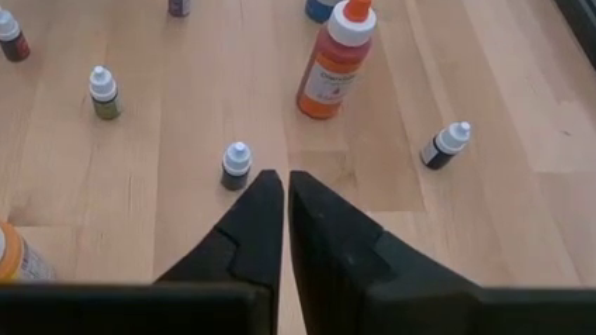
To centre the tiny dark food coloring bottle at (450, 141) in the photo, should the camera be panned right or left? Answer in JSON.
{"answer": "right"}

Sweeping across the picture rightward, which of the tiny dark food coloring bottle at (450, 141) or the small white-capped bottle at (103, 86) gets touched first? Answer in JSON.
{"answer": "the small white-capped bottle"}

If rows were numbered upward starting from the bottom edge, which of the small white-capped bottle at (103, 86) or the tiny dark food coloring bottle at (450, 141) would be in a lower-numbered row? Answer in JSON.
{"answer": "the tiny dark food coloring bottle"}

